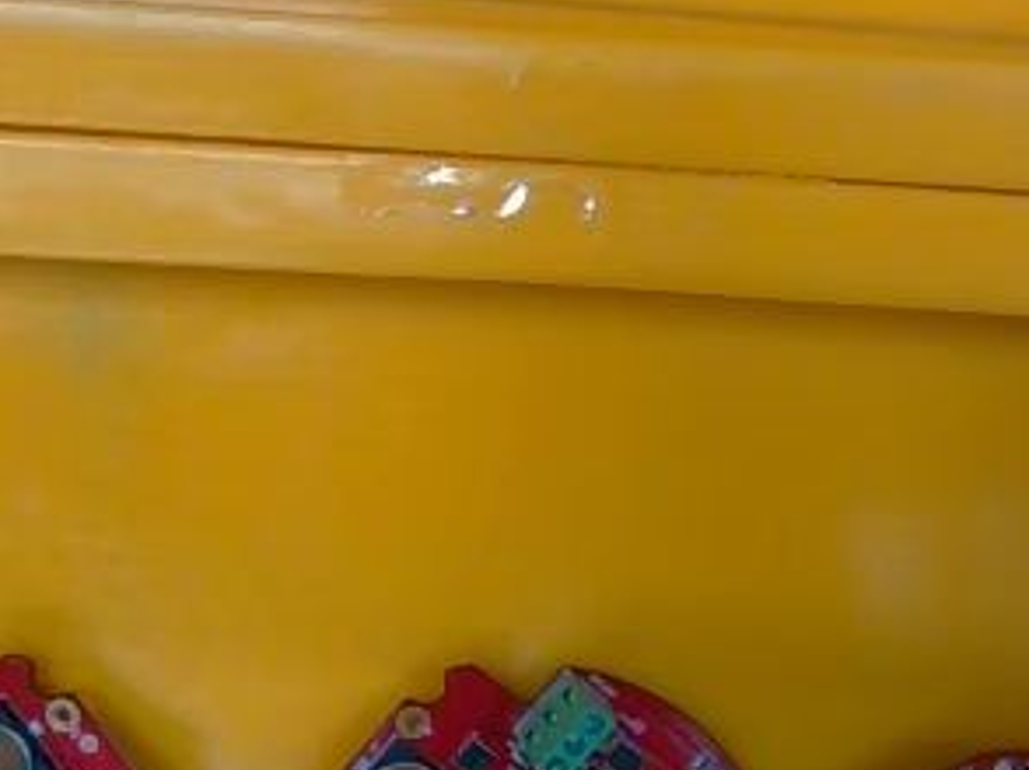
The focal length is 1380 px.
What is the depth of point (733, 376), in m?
0.241
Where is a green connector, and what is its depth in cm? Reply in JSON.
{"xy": [565, 726], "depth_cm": 24.9}
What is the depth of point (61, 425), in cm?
23.9
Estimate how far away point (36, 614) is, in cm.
24.8
